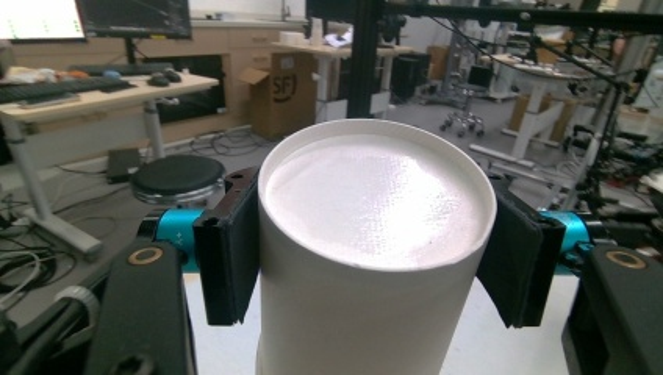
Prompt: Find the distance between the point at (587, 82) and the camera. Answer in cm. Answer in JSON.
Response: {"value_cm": 129.7}

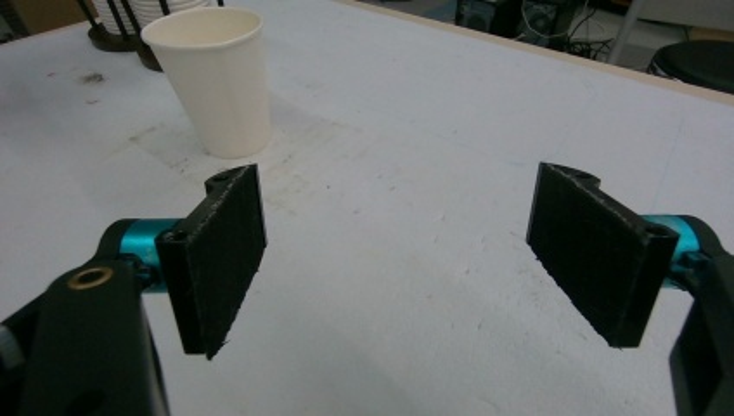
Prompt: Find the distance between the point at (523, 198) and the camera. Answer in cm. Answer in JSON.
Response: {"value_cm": 25.4}

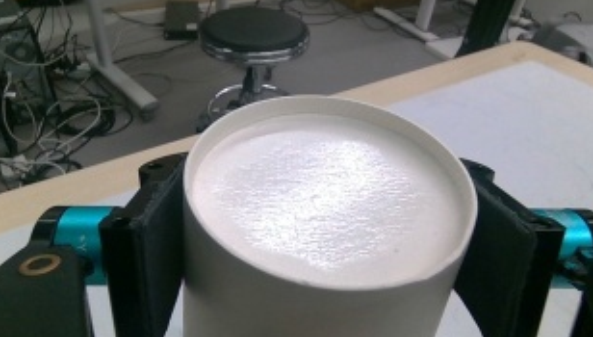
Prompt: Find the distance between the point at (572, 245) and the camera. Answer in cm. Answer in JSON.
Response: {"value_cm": 8.2}

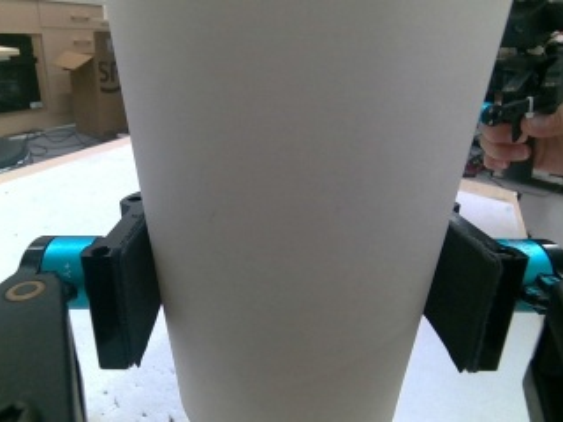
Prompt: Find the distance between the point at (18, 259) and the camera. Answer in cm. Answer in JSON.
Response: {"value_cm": 28.0}

